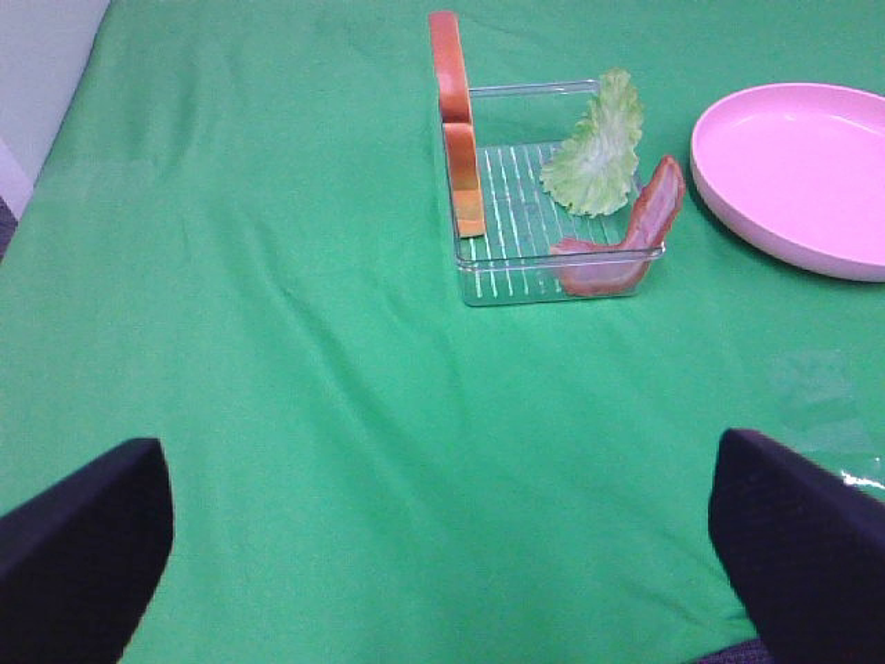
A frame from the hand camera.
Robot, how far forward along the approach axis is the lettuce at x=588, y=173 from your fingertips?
The axial distance from the jaws to the lettuce at x=588, y=173 is 42.2 centimeters.
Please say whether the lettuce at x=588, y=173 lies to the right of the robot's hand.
yes
